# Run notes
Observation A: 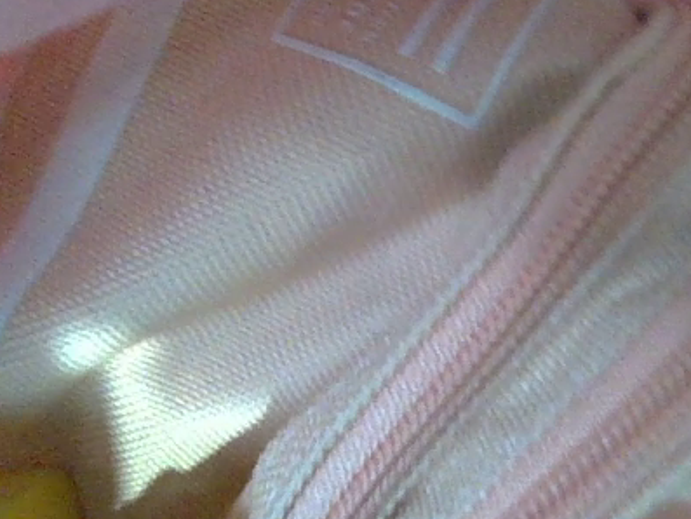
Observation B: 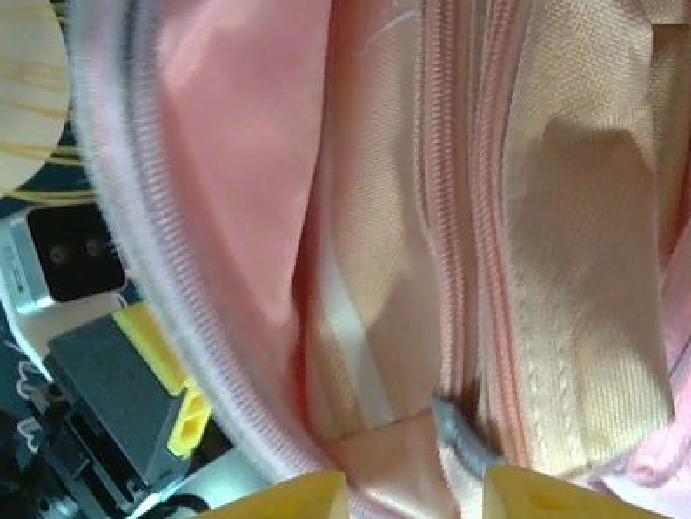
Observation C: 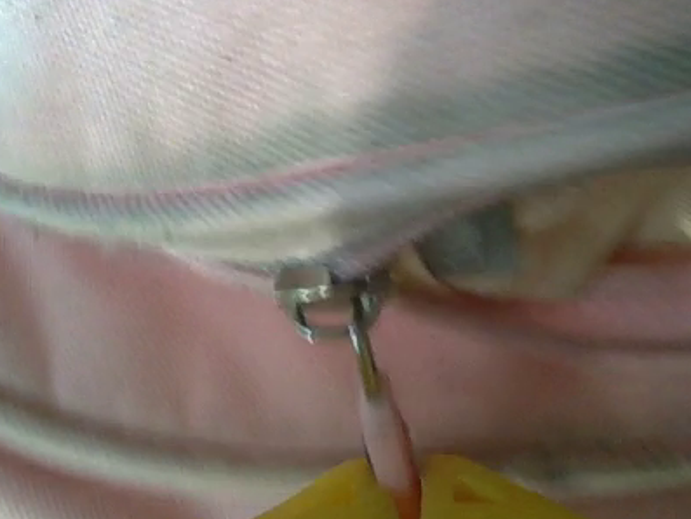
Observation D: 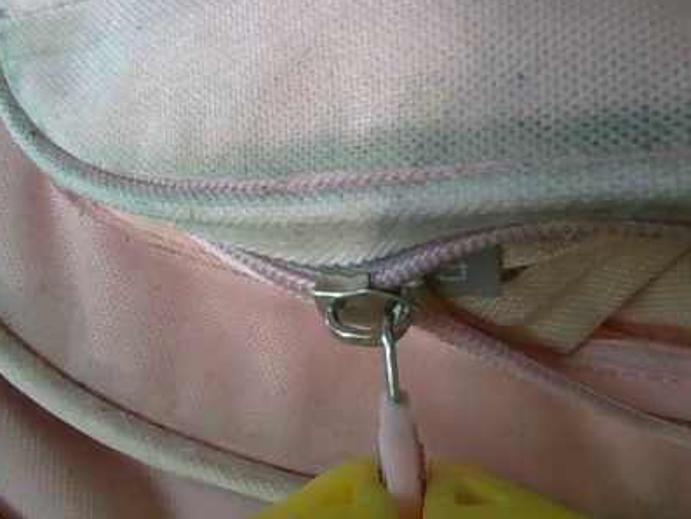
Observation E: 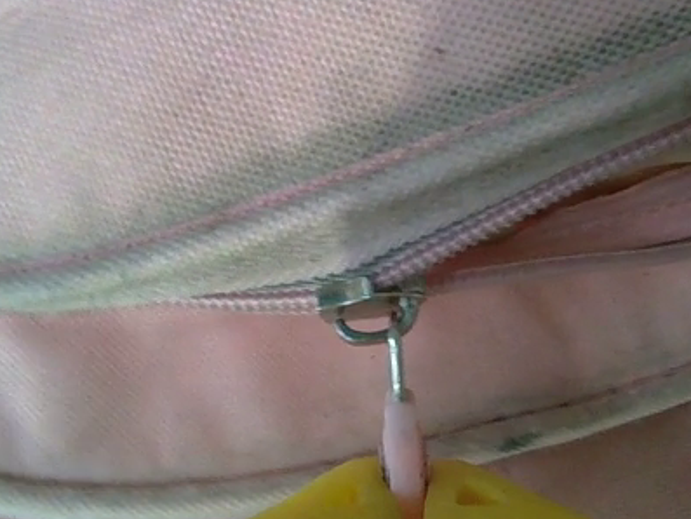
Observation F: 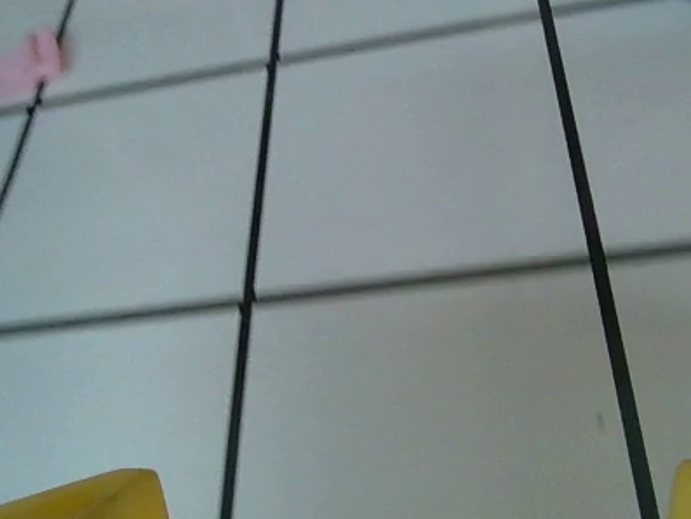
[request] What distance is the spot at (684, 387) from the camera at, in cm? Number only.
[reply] 15.9
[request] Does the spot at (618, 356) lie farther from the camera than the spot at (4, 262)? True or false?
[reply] false
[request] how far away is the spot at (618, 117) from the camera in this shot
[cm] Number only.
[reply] 20.3
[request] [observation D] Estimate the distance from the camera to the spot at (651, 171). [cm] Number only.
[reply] 7.3
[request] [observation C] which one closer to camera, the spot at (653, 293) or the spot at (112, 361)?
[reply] spot at (653, 293)
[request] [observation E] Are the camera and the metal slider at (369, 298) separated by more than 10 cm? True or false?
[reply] false
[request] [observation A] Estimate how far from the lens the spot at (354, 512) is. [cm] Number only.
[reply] 8.3
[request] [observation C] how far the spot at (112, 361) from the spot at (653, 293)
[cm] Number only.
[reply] 9.5
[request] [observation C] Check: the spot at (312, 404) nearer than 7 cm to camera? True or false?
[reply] false
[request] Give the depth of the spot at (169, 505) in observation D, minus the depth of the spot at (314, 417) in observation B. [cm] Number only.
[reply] -4.0
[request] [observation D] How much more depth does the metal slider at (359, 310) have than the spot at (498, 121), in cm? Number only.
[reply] 2.1
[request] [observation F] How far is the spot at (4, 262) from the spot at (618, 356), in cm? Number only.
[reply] 19.8
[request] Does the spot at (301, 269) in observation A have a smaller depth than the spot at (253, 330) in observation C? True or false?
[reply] true
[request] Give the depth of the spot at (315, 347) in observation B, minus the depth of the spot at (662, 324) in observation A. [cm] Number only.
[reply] 8.1
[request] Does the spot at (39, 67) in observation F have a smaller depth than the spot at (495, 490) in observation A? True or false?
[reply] false
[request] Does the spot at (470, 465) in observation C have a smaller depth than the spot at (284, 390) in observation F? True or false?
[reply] true
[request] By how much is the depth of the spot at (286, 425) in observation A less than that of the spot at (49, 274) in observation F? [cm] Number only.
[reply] 14.2
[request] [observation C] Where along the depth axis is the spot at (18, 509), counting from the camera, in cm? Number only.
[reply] 13.5
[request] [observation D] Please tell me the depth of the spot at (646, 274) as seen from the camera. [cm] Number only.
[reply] 9.8
